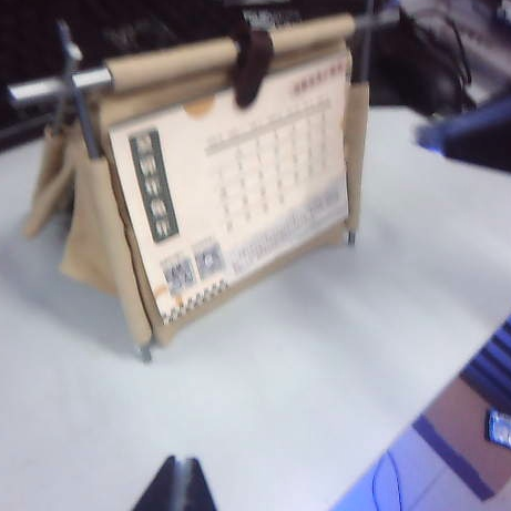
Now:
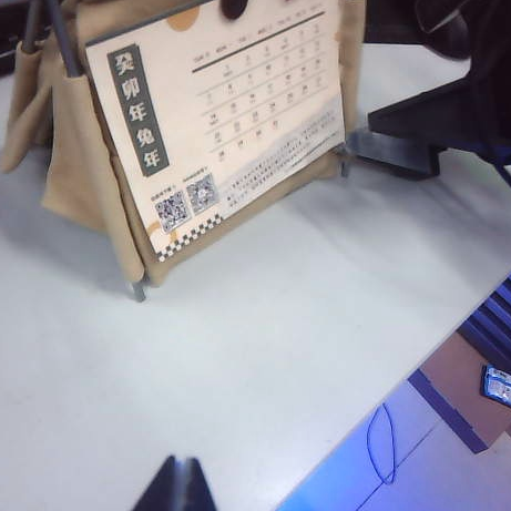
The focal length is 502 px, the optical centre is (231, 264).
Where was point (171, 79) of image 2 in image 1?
[181, 156]
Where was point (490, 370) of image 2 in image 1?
[494, 414]
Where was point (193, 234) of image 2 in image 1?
[198, 298]
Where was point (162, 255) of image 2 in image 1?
[167, 317]
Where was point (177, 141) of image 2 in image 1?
[186, 210]
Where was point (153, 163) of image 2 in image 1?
[164, 232]
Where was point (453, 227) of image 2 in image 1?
[448, 282]
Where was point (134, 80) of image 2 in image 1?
[152, 159]
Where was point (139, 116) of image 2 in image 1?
[154, 191]
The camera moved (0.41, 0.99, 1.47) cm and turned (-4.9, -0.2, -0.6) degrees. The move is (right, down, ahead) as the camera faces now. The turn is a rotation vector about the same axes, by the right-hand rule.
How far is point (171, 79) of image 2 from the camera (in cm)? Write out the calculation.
In image 1: (181, 156)
Lens distortion: small
Without the rotation = (181, 156) rotated by (4.9, 0.2, 0.6) degrees = (183, 110)
Shift in y = 110 - 79 = 31 px
Pixels from centre = 110 - 264 = -154 px
Depth = (focal length * move down - pixels from centre * move ahead) / shift = (502 * 0.99 - (-154) * 1.47) / 31 = (496.98 - (-226.38)) / 31 = 723.36 / 31 = 23.3 cm
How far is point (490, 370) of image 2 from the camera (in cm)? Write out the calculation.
In image 1: (494, 414)
Lens distortion: small
Without the rotation = (494, 414) rotated by (4.9, 0.2, 0.6) degrees = (489, 371)
Shift in x = 489 - 490 = -1 px, too small to triangulate
Depth by eye ≈ 122.8 cm
